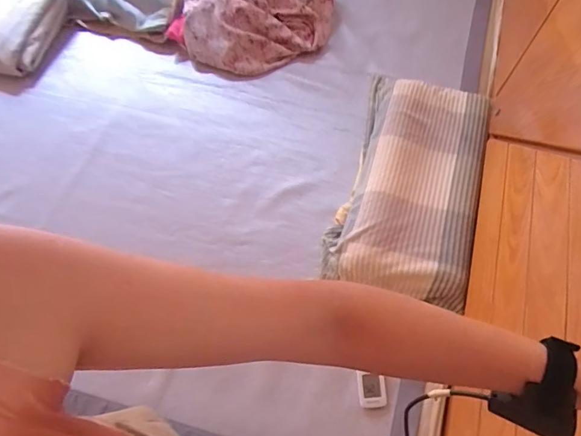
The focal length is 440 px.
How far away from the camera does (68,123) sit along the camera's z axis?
47.28 inches

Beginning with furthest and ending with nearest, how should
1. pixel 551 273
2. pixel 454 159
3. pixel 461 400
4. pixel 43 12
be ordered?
pixel 43 12 > pixel 454 159 > pixel 461 400 > pixel 551 273

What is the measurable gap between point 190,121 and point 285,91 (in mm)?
281

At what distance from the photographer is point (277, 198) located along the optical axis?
1.095 m

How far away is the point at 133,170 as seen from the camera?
3.937 ft

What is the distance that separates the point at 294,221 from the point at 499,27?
2.893 feet

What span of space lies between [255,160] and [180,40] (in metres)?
0.446

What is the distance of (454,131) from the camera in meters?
1.051

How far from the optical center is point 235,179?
44.56 inches

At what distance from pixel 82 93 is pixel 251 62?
1.595 ft

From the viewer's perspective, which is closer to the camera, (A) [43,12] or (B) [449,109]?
(B) [449,109]

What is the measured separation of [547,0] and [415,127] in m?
0.462

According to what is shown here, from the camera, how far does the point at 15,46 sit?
1.282m

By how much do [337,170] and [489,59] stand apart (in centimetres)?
60.4

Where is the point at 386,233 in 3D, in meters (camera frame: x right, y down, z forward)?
(0.209, 0.034, 0.929)

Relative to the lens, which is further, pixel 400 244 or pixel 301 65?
pixel 301 65

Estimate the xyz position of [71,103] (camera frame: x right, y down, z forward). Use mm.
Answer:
(-605, -319, 1277)

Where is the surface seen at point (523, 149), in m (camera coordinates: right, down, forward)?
(0.479, -0.142, 0.846)

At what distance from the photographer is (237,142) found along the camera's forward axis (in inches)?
47.30

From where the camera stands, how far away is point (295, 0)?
1315 mm

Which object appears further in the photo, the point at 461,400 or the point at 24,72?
the point at 24,72

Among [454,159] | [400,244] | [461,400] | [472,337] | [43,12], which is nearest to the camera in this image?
[472,337]

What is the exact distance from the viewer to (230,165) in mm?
1152
